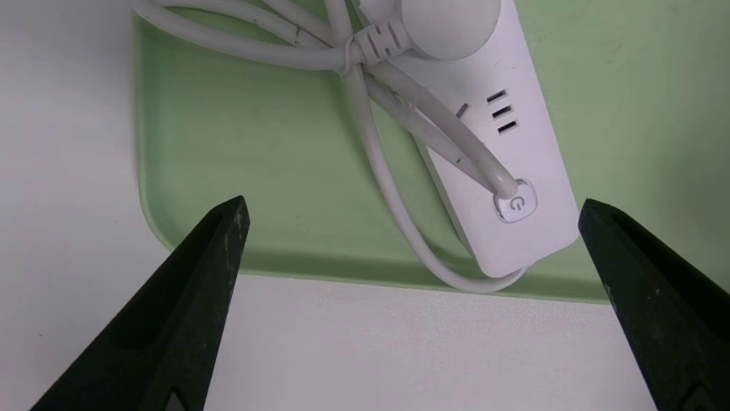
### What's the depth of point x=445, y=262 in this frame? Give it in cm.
22.5 centimeters

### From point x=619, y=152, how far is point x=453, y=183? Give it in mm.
96 millimeters

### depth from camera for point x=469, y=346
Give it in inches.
9.9 inches

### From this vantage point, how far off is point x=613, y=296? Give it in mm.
105 millimeters

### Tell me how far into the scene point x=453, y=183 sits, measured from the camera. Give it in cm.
17.6 centimeters

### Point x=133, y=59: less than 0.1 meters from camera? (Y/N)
N

